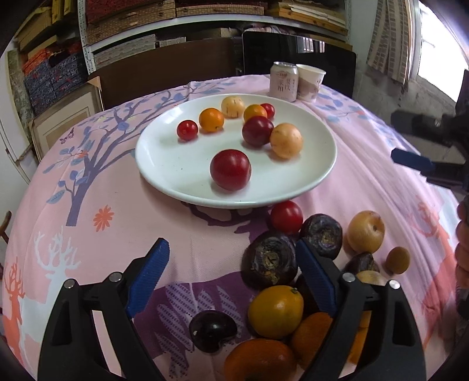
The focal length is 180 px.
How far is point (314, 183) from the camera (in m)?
0.144
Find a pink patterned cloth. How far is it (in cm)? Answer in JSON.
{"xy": [88, 205], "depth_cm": 17.9}
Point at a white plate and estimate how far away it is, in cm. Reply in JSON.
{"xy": [164, 163], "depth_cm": 20.9}
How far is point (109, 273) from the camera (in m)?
0.128
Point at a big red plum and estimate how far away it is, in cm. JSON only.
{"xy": [230, 169], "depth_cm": 15.4}
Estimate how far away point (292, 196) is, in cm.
13.7
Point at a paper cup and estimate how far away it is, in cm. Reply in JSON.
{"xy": [310, 78], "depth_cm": 31.6}
